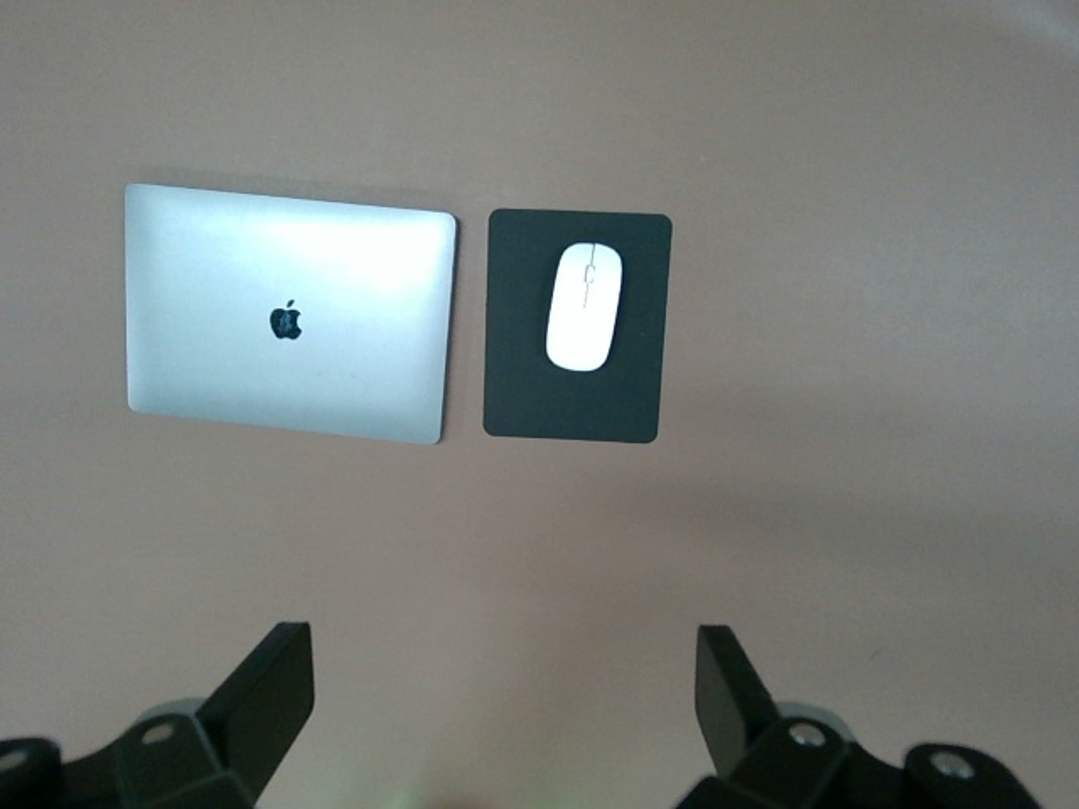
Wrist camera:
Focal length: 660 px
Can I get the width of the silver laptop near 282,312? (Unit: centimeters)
21 centimeters
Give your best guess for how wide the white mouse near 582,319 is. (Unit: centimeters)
6 centimeters
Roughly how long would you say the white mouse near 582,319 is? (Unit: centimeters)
11 centimeters
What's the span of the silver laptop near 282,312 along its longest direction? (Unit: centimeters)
30 centimeters
